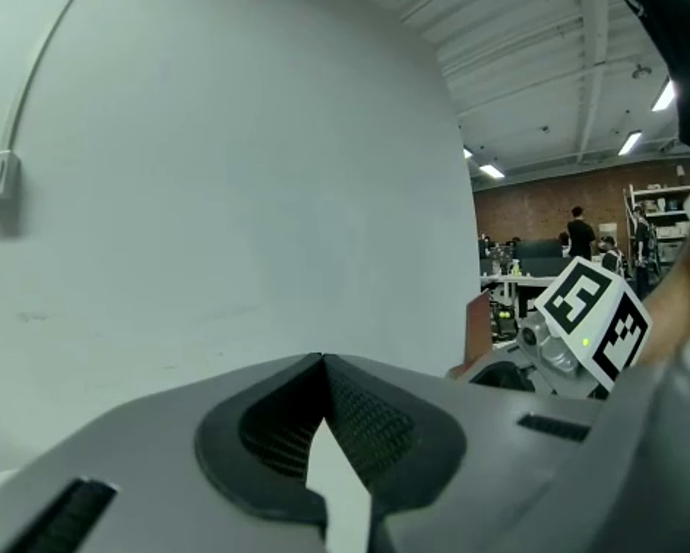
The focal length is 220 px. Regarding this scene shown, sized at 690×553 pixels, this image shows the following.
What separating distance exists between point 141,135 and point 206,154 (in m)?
0.147

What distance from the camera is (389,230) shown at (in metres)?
0.765

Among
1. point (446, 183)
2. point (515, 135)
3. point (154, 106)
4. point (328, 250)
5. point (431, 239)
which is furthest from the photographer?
point (515, 135)

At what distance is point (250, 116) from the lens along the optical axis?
423 millimetres

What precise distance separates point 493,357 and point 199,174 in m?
0.570

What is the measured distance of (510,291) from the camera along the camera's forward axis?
3.009m

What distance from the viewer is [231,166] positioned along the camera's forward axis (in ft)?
1.346

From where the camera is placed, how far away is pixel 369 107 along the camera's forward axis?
2.260 feet

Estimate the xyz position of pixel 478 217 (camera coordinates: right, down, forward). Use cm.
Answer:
(353.0, -146.2, 524.9)

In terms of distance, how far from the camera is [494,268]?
3065 millimetres

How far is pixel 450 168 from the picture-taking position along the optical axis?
1.138 metres

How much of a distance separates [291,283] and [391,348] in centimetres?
47.1

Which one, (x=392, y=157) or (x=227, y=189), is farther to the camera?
(x=392, y=157)

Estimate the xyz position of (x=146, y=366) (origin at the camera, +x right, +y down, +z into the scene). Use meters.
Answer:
(-0.375, 0.189, 0.323)

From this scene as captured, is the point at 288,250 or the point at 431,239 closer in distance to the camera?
the point at 288,250

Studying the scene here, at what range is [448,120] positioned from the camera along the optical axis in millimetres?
1169

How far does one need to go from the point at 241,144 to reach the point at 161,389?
0.564 meters

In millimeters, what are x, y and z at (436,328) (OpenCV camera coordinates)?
(433, 251, 1024)

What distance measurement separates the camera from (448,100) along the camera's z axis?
1.213m

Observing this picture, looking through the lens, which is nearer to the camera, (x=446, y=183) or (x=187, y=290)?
(x=187, y=290)

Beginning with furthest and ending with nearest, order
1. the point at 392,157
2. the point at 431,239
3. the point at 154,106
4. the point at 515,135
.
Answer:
the point at 515,135 → the point at 431,239 → the point at 392,157 → the point at 154,106

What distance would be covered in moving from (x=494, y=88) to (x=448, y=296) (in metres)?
2.340

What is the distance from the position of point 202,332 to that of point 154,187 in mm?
307
